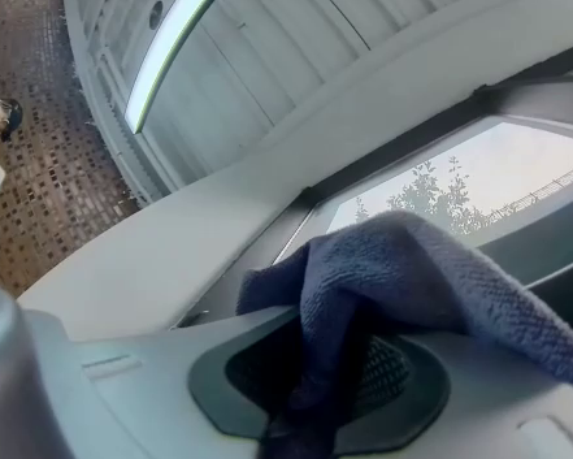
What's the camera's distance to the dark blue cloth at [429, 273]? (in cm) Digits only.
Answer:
5.9
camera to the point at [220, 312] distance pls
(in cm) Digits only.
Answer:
48.9
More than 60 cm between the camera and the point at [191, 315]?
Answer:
no
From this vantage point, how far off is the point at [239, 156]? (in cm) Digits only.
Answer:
144.1
